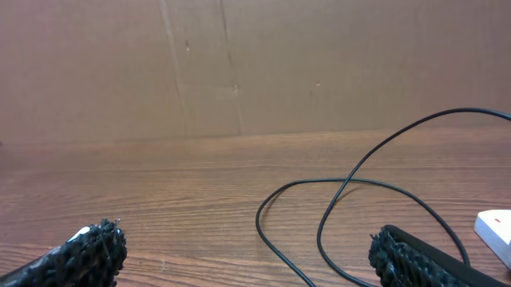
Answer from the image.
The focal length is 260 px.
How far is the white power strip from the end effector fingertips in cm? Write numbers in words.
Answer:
Thirty-two centimetres
